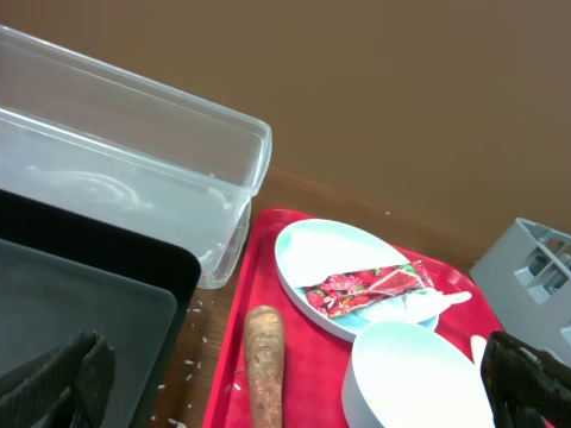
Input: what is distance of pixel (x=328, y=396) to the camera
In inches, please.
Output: Depth: 11.4in.
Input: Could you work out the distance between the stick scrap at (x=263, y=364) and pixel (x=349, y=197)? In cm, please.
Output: ~39.1cm
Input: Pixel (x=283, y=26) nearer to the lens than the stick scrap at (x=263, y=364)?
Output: No.
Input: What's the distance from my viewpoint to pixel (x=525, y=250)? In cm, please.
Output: The depth is 47.0cm.
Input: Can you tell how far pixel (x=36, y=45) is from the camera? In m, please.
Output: About 0.412m from the camera.
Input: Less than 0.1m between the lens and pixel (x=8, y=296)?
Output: No.
